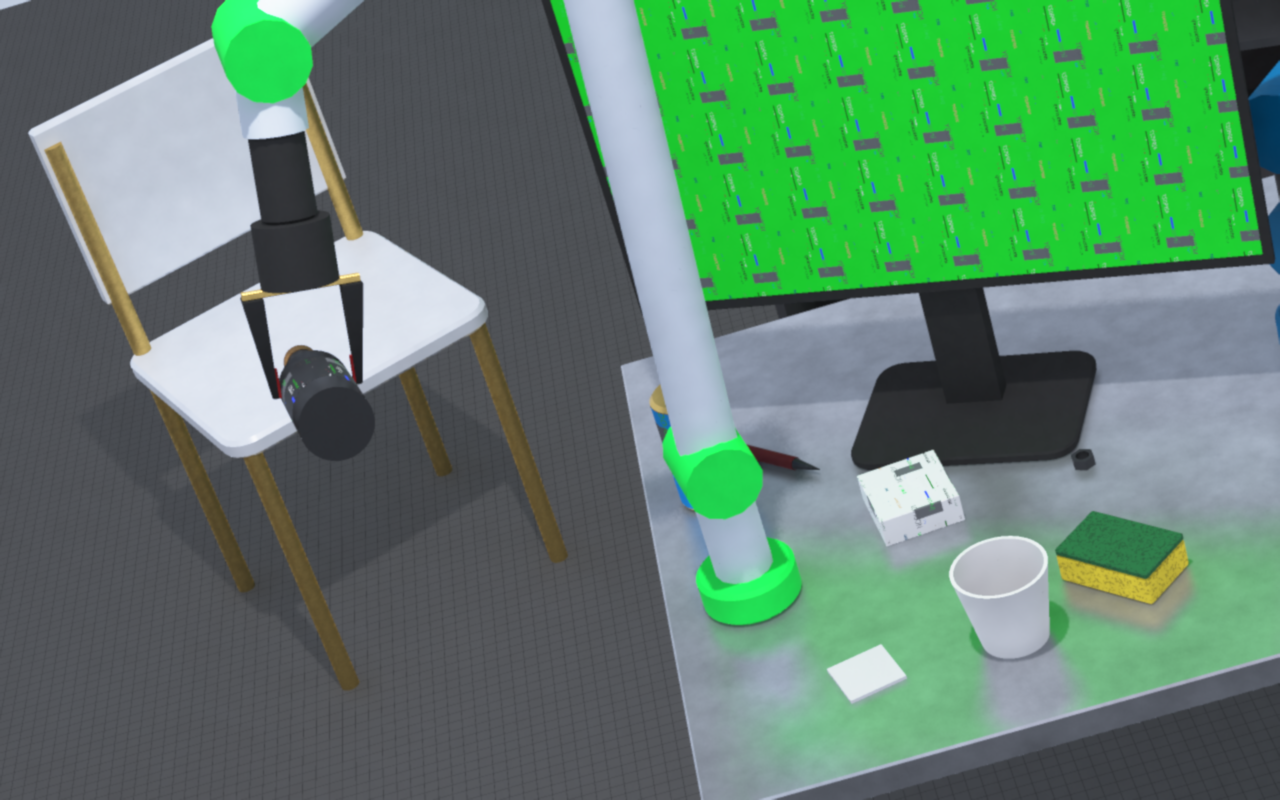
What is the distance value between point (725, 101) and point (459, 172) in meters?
2.922

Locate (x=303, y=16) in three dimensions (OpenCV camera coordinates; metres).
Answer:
(-0.263, -0.300, 2.055)

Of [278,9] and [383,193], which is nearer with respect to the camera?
[278,9]

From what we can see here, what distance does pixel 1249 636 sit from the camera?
2.154m

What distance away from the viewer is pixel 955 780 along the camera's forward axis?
3.387 metres

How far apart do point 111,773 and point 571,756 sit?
73.9cm

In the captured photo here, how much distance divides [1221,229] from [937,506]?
352 millimetres

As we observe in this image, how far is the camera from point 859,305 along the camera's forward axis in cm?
275.6

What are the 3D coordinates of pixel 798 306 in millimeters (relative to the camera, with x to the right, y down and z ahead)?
(217, -128, 3610)

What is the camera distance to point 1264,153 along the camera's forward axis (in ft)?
7.686

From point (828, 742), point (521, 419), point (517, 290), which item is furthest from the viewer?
point (517, 290)

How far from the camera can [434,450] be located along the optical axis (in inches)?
169.81

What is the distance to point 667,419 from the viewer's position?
8.069ft

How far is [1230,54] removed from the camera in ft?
7.325

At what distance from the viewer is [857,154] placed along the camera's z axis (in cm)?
239.2

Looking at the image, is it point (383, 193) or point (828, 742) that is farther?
point (383, 193)

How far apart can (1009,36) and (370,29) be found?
3.906m
